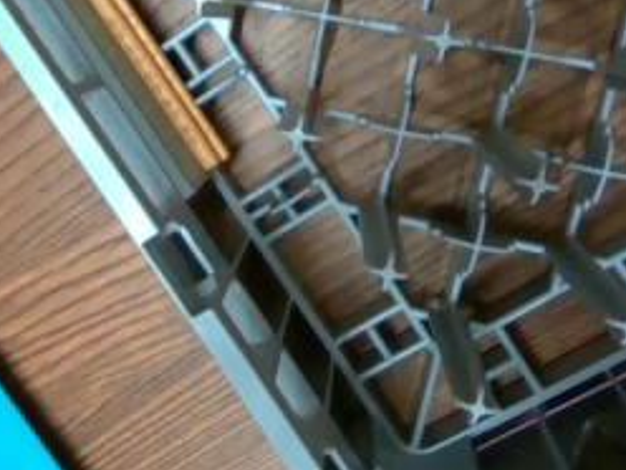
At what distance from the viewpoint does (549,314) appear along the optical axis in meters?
0.37

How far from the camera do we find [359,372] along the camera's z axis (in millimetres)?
377

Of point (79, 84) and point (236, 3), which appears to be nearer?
point (79, 84)

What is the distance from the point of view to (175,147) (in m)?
0.32

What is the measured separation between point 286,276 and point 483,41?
12.7 centimetres

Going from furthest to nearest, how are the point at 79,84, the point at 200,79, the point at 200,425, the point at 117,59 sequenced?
the point at 200,425 > the point at 200,79 > the point at 117,59 > the point at 79,84

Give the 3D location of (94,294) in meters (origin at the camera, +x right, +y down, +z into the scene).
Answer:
(-0.102, 0.028, 0.376)

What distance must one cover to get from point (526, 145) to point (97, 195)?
18.6cm

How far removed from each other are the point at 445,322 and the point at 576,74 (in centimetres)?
11.3

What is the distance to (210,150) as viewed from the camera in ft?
1.11

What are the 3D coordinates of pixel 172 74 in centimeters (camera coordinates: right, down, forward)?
(-5.8, -6.6, 33.3)

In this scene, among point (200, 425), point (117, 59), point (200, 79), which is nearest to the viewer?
point (117, 59)

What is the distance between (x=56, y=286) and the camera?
0.38m

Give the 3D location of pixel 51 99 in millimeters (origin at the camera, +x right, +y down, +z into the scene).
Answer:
(-83, -42, 248)

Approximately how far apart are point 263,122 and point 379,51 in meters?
0.06

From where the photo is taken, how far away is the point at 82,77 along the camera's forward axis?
269mm

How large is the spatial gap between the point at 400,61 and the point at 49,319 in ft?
0.65

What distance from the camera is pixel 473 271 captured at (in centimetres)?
36.8

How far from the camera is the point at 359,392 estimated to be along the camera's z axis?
0.37 m

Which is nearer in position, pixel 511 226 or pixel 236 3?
pixel 236 3

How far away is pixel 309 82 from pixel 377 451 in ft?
0.51

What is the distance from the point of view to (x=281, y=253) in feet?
1.20

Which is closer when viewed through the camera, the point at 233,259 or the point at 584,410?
the point at 233,259
